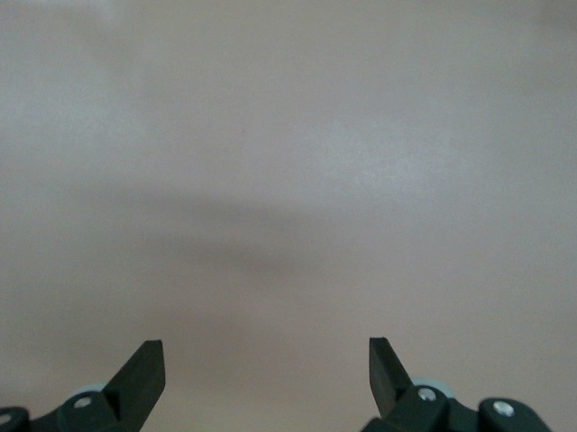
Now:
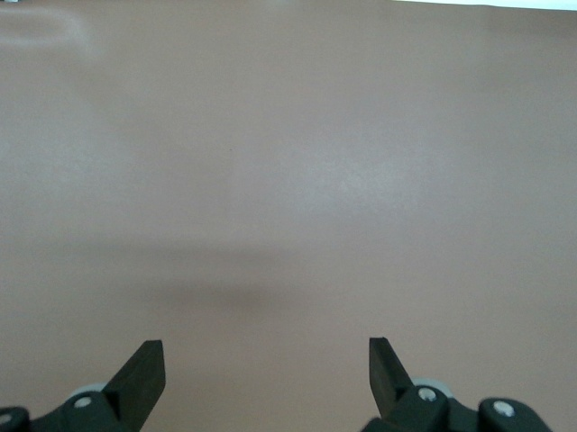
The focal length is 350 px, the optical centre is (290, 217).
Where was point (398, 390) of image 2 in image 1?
on the gripper
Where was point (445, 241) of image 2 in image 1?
[456, 249]
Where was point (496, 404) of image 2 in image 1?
on the gripper
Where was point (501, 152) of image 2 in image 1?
[531, 162]
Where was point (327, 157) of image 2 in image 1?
[343, 149]
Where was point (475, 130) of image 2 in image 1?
[506, 136]
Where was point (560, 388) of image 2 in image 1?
[555, 411]
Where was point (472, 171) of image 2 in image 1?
[496, 179]
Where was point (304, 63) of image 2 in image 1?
[330, 45]
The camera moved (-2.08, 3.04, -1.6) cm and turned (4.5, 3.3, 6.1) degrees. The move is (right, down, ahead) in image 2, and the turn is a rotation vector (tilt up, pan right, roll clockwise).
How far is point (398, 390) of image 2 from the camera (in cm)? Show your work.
In image 1: it moves with the camera, so can't triangulate
Depth ≈ 11.4 cm
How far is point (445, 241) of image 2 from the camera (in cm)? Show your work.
In image 1: (456, 249)
Lens distortion: small
With the camera's turn undone = (456, 249) rotated by (-4.5, -3.3, -6.1) degrees = (437, 259)
Parallax in y = 259 - 241 = 18 px
Pixels from centre = 259 - 217 = 42 px
Depth = (focal length · move down - pixels from centre · move ahead) / parallax = (350 · 3.04 - 42 · (-1.6)) / 18 = (1064 - (-67.2)) / 18 = 1131.2 / 18 = 62.8 cm
